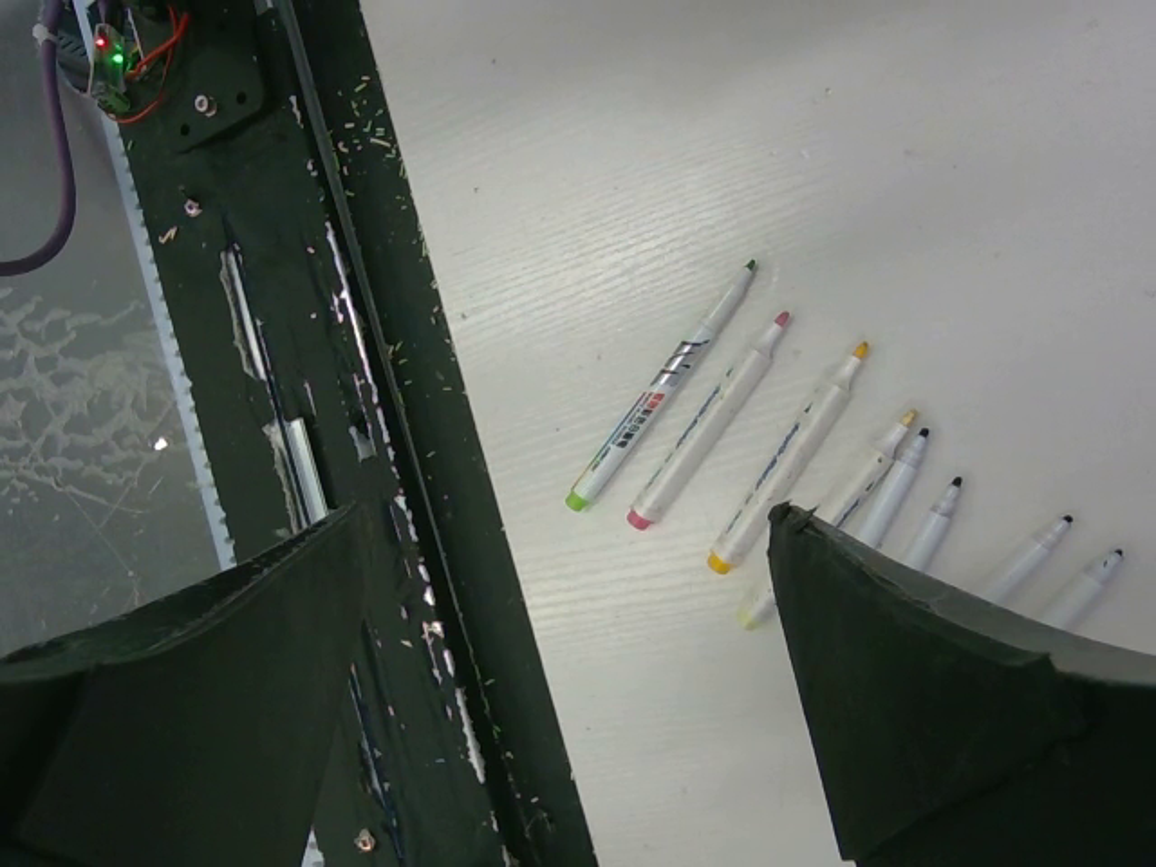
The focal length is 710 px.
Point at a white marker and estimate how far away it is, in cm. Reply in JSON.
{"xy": [611, 456], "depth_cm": 31.1}
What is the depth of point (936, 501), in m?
0.276
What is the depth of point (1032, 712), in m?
0.063
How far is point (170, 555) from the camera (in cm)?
40.2
